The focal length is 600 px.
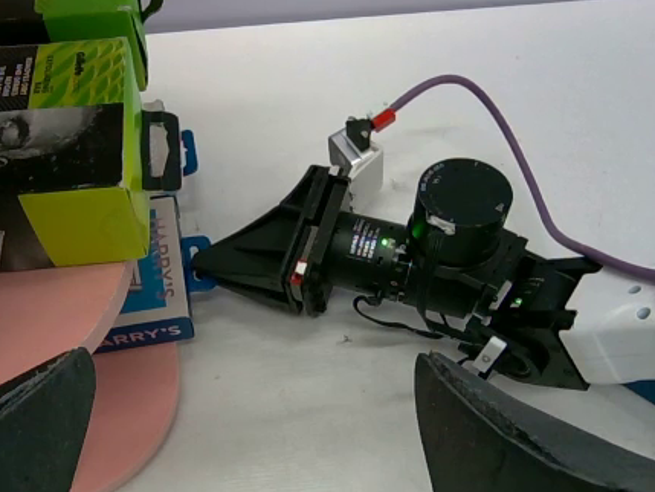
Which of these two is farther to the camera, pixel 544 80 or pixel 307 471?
pixel 544 80

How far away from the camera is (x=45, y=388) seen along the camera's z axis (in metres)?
0.111

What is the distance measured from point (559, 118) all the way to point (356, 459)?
42.1 centimetres

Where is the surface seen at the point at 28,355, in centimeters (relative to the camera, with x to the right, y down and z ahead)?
(-13.1, 4.8, 25.0)

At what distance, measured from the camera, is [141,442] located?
1.300 ft

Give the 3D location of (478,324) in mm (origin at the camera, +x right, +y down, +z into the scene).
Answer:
(100, 53, 405)

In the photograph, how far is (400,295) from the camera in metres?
0.432

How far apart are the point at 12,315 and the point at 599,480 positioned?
0.258 m

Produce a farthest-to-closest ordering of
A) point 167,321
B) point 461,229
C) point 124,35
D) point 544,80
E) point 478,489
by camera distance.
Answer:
point 544,80 > point 167,321 > point 461,229 > point 124,35 > point 478,489

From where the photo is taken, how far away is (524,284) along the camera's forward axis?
0.404 meters

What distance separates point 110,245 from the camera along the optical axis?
26.8 cm

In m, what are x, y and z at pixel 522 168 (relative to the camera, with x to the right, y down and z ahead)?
(0.185, -0.072, 0.597)

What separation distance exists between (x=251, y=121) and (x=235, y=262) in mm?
225

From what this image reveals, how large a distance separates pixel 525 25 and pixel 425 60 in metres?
0.141

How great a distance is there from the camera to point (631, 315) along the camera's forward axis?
34.4 centimetres

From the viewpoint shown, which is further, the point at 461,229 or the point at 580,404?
the point at 580,404

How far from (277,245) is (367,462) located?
0.170 m

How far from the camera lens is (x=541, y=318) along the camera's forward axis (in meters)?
0.387

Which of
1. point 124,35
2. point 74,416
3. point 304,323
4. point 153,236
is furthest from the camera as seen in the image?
point 304,323

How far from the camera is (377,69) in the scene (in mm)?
678

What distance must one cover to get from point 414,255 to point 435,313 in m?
0.069

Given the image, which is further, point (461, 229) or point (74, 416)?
point (461, 229)

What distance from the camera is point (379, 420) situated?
445 mm
